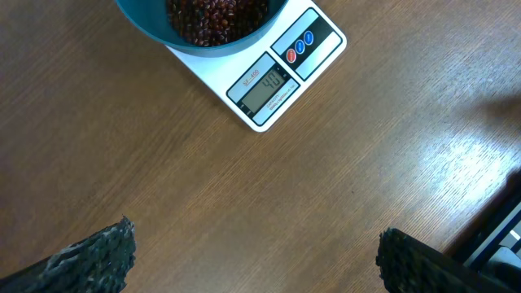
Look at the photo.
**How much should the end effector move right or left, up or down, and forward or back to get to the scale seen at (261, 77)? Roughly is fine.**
Right: 1 millimeter / up: 11 millimeters / forward: 234 millimeters.

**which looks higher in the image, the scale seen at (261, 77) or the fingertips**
The scale seen at (261, 77) is higher in the image.

